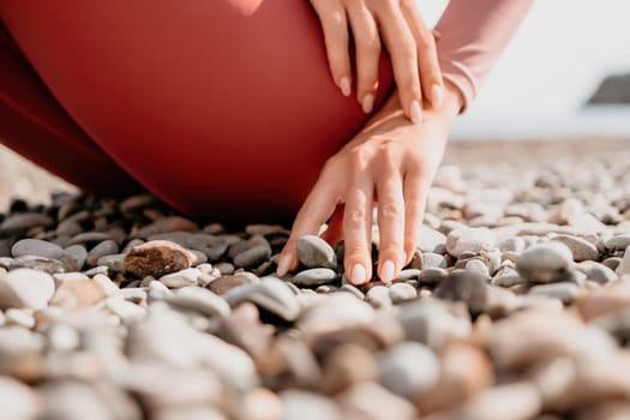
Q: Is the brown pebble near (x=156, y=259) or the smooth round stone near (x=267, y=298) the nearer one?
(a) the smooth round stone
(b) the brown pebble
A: (a) the smooth round stone
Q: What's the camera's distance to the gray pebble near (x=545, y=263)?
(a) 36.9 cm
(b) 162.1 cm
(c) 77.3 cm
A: (c) 77.3 cm
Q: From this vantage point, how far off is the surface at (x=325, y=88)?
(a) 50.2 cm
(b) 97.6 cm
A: (b) 97.6 cm
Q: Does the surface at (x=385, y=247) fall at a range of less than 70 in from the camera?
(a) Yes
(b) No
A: (a) Yes
